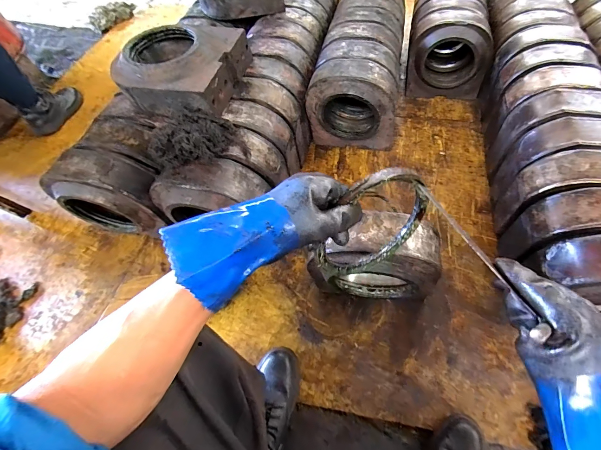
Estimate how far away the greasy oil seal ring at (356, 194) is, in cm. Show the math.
Edge pixels: (408, 168), (337, 276)
Real span: about 19.5 cm
Apparent span = sqrt((408 - 337)^2 + (276 - 168)^2) = 129 px
Focal length: about 300 px
Depth = focal length * real span / apparent span = 300 * 19.5 / 129 = 45.3 cm
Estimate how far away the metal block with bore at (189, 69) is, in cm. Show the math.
Edge pixels: (111, 64), (244, 72)
Real span: about 36.6 cm
Apparent span = sqrt((244 - 111)^2 + (72 - 64)^2) = 133 px
Depth = focal length * real span / apparent span = 300 * 36.6 / 133 = 82.6 cm
